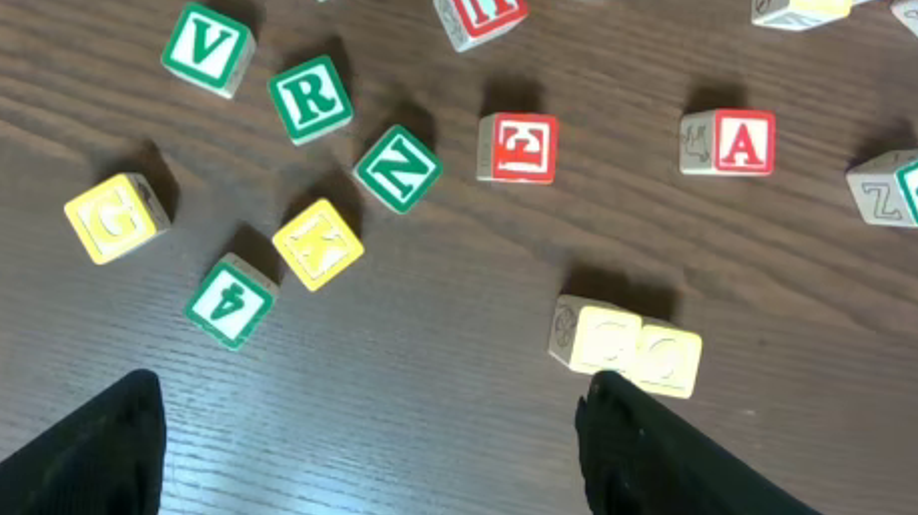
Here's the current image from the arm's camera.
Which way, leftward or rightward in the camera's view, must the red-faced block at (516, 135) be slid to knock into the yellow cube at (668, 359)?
Rightward.

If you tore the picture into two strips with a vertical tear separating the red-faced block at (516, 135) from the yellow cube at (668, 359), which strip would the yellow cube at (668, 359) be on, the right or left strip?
Right.

